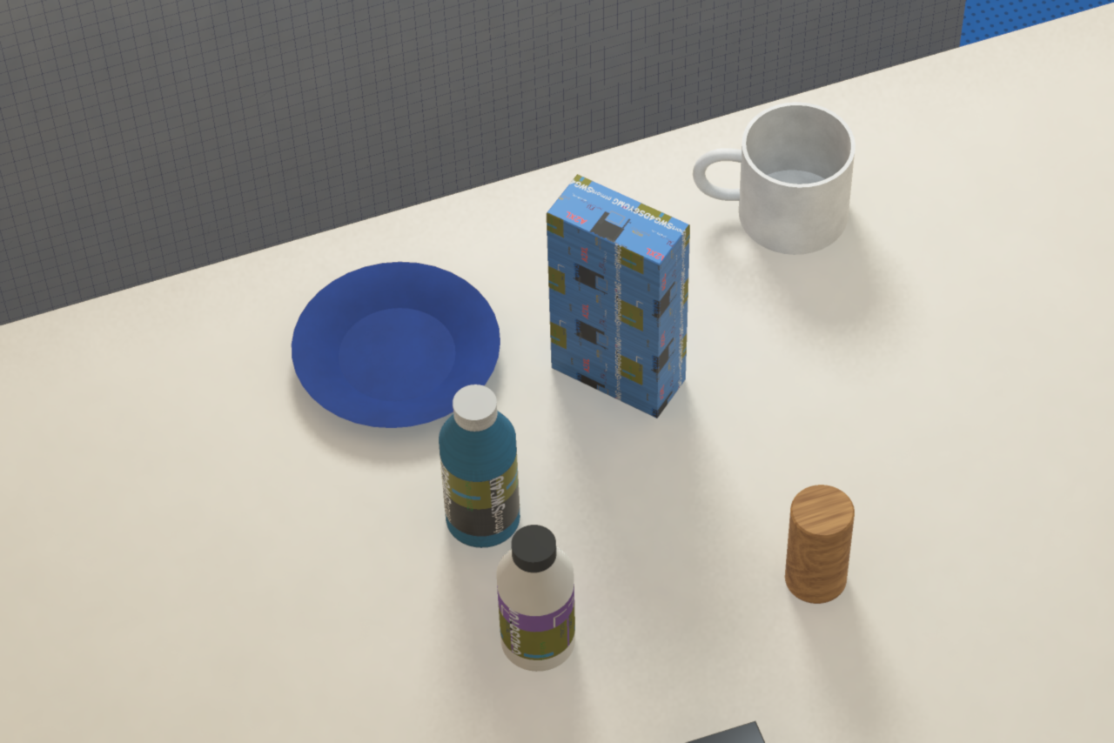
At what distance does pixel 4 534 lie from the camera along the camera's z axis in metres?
2.03

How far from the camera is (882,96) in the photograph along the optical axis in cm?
227.2

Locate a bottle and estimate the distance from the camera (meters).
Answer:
[479, 470], 1.942 meters

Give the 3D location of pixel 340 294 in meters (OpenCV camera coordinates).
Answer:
(-0.164, -0.058, 2.142)

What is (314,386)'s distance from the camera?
6.852ft

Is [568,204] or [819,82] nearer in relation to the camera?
[568,204]

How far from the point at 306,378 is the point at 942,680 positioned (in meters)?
0.52

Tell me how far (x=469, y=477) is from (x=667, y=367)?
0.623 feet

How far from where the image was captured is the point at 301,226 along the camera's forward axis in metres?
2.59

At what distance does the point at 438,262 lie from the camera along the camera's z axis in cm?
217.8

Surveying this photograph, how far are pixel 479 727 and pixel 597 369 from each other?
0.979ft

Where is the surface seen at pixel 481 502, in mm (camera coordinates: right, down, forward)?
(-53, 92, 1973)

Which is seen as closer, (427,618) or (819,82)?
(427,618)

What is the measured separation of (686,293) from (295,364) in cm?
30.2

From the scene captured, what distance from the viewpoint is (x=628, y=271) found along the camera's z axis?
1966 millimetres

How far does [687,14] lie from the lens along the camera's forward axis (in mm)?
2553

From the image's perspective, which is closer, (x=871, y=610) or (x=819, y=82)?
(x=871, y=610)

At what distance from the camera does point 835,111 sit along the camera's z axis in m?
2.26
